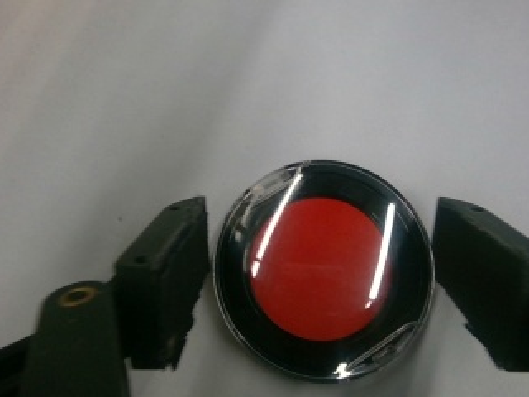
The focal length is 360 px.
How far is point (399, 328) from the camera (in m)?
0.098
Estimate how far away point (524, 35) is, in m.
0.137
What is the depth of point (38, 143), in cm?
12.8
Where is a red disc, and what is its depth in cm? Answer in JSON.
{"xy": [314, 252], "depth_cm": 10.4}
